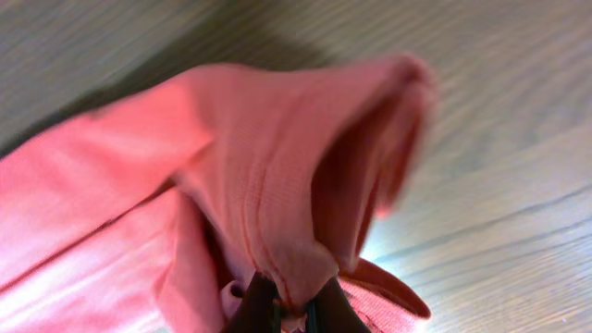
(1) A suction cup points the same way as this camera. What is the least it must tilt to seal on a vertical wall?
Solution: ~66°
